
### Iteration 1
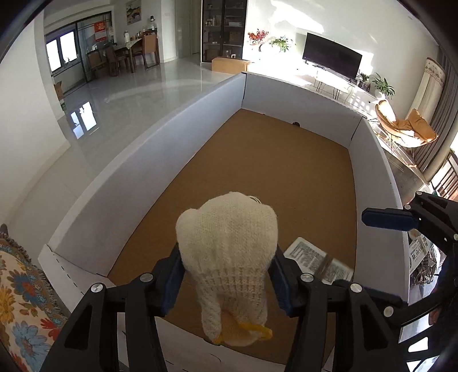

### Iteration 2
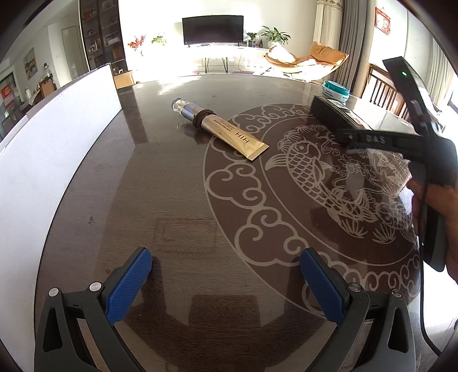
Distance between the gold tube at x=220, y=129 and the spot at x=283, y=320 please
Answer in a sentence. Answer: The estimated distance from the spot at x=283, y=320 to the gold tube at x=220, y=129 is 19 centimeters.
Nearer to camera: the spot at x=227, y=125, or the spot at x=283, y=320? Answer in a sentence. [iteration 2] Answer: Checking the spot at x=227, y=125 against the spot at x=283, y=320, the one with less depth is the spot at x=283, y=320.
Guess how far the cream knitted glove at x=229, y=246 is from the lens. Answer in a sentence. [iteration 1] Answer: The cream knitted glove at x=229, y=246 is at a depth of 9 centimeters.
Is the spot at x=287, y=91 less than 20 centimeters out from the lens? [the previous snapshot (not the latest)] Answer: No
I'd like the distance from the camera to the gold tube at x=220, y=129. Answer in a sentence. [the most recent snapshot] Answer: The photo places the gold tube at x=220, y=129 at a depth of 18 centimeters.
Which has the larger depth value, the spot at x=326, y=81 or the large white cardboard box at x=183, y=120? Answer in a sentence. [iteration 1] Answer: Of the spot at x=326, y=81 and the large white cardboard box at x=183, y=120, the one sitting further away is the spot at x=326, y=81.
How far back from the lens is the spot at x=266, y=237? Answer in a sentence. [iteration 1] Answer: The z-distance from the camera to the spot at x=266, y=237 is 9 centimeters.
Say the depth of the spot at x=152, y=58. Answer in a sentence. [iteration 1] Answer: The spot at x=152, y=58 has a depth from the camera of 283 centimeters.
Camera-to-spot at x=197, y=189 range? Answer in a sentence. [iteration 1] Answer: The spot at x=197, y=189 is at a depth of 24 centimeters.
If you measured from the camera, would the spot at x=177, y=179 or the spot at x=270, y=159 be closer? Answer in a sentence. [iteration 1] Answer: Comparing the spot at x=177, y=179 with the spot at x=270, y=159, the nearer to the camera is the spot at x=177, y=179.
